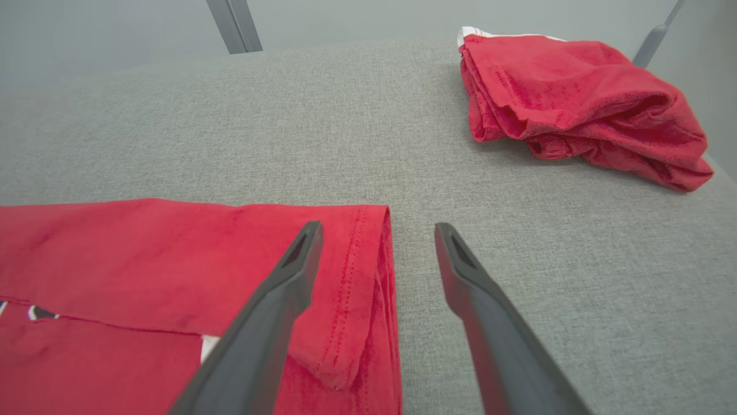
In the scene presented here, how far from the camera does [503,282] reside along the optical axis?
16.0 cm

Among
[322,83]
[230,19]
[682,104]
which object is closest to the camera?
[682,104]

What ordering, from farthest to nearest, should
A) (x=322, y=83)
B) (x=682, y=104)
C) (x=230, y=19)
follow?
(x=230, y=19) → (x=322, y=83) → (x=682, y=104)

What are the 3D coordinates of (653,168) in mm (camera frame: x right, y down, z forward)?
(192, -26, 186)

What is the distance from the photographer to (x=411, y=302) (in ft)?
0.510

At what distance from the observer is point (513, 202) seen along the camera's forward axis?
0.188 m

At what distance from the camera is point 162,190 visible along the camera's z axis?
206 millimetres

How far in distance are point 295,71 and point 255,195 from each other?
0.559 feet

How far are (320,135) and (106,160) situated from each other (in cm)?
18.1

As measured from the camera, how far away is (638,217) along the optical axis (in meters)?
0.179

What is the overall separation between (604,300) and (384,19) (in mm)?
645

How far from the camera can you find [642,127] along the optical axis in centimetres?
16.9

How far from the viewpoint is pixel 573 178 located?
19.9cm

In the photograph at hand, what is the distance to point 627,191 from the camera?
0.191 metres

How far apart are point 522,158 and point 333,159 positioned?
14.1cm

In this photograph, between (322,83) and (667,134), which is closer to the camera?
(667,134)

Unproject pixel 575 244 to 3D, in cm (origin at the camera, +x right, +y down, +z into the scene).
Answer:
(12.5, 2.3, 17.1)

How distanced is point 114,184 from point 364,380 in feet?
0.764

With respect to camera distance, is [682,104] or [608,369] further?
[682,104]

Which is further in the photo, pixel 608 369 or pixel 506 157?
pixel 506 157

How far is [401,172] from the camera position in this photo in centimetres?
20.6

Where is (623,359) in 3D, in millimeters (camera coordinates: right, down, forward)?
(127, 76, 137)

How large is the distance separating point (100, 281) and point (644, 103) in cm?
33.4
